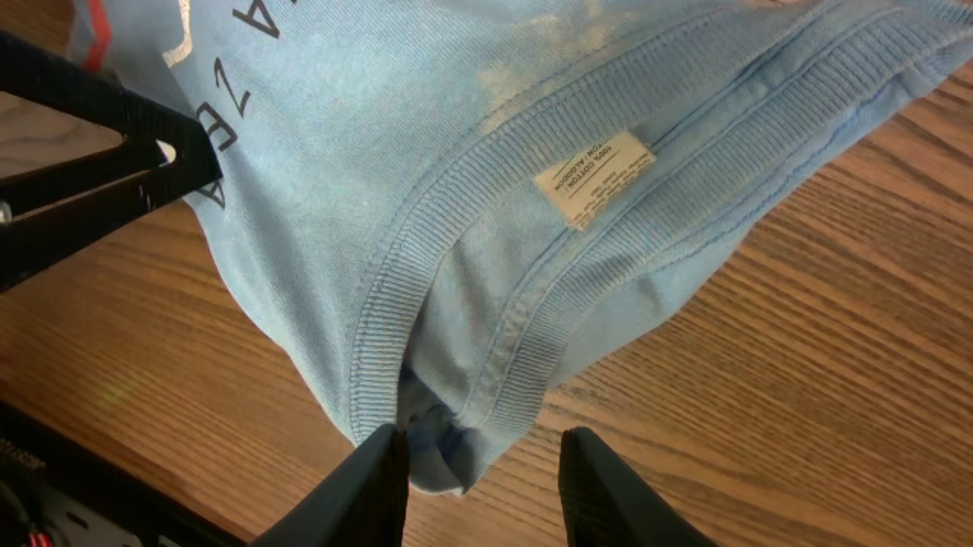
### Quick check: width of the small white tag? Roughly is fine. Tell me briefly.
The small white tag has a width of 15 millimeters.

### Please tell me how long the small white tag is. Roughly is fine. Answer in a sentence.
In the real world, the longest dimension of the small white tag is about 27 millimeters.

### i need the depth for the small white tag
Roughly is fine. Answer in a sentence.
The distance between the lens and the small white tag is 132 millimeters.

